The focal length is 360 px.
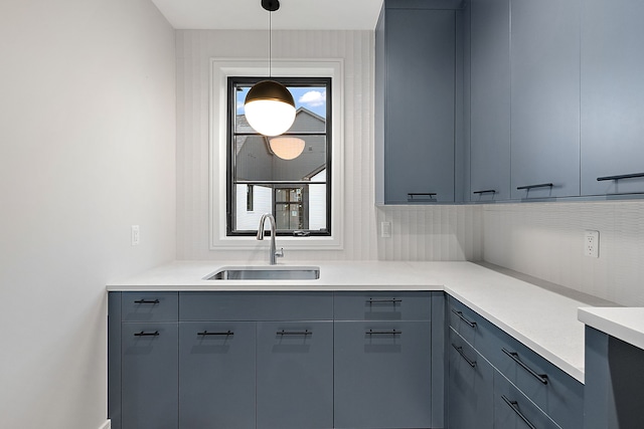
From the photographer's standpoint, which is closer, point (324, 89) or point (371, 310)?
point (371, 310)

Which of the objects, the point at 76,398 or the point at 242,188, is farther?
the point at 242,188

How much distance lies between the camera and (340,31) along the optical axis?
2512 millimetres

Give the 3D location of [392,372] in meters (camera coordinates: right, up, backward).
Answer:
(0.37, -0.83, -1.86)

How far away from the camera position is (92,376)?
1.70 metres

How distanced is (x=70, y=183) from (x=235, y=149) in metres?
1.27

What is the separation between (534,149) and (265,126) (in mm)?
1452

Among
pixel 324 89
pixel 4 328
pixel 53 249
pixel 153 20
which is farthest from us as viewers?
pixel 324 89

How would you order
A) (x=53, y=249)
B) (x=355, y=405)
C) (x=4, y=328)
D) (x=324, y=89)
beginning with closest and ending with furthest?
(x=4, y=328), (x=53, y=249), (x=355, y=405), (x=324, y=89)

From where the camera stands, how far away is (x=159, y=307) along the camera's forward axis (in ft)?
6.02

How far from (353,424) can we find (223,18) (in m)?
2.60

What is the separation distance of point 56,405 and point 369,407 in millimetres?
1421

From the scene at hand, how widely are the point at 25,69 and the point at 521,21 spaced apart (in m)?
1.95

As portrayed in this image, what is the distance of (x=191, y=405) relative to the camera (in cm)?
183

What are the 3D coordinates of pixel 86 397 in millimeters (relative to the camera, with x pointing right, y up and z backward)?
(-1101, -855, -1658)

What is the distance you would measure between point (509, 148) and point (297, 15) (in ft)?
5.24

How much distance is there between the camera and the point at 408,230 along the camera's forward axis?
2.56 meters

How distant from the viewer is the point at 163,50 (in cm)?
234

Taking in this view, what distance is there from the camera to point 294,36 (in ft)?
8.21

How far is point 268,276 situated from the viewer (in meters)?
2.45

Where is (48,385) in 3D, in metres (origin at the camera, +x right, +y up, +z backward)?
(-1.09, -0.68, -1.42)

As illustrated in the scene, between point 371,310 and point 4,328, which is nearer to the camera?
point 4,328

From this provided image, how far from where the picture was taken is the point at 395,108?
2170 mm
